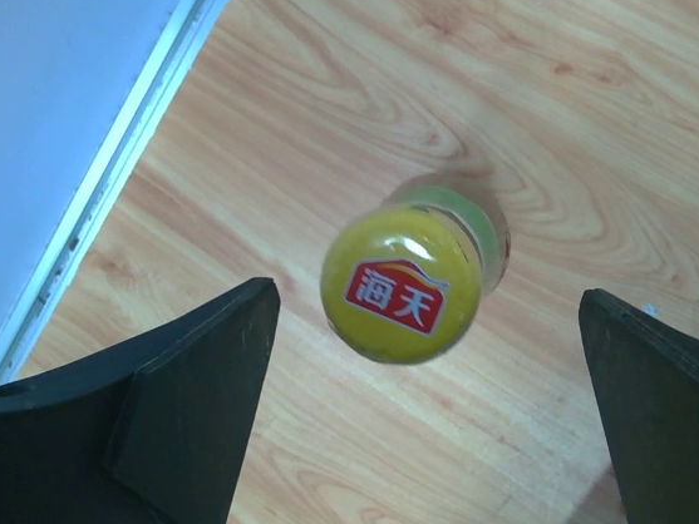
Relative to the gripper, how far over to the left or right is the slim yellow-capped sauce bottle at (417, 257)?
0.1cm to the left.

